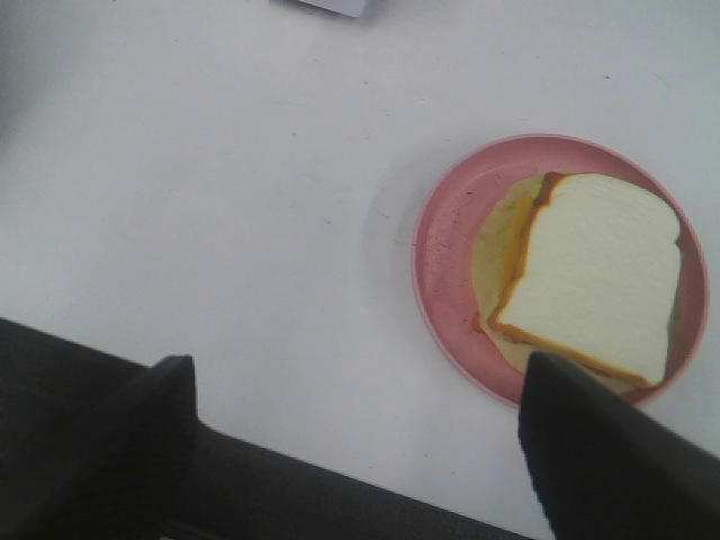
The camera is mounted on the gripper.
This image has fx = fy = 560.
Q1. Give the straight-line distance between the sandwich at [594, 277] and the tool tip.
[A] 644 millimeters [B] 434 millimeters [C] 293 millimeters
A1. C

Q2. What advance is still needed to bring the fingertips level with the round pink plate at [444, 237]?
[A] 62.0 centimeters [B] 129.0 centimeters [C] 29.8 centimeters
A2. C

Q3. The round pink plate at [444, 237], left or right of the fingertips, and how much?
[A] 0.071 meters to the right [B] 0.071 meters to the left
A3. A

